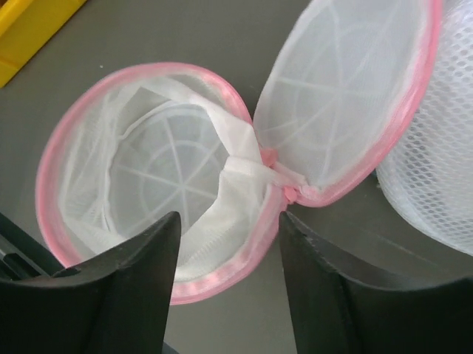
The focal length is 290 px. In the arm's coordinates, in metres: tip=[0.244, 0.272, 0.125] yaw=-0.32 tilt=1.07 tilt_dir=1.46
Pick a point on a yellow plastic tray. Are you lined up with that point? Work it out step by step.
Yellow plastic tray: pixel (30, 22)
Where the gripper would land if lowered straight down: (253, 220)
Offset right in the image ≈ -0.277 m
Offset up in the image ≈ 0.231 m
Image right, in the arm's axes = (cos(yaw), sin(yaw)) = (cos(-0.32), sin(-0.32)) = (0.949, -0.315)
Image up, in the arm's axes = (-sin(yaw), cos(yaw)) = (0.315, 0.949)
Move = offset right × image right + offset up × image up = -0.277 × (0.949, -0.315) + 0.231 × (0.315, 0.949) = (-0.190, 0.306) m
New position = tip + move = (0.244, 0.272) + (-0.190, 0.306) = (0.054, 0.578) m
Distance to move = √((-0.190)² + 0.306²) = 0.360 m
Lined up (within 0.02 m)? 0.360 ≥ 0.02, so no
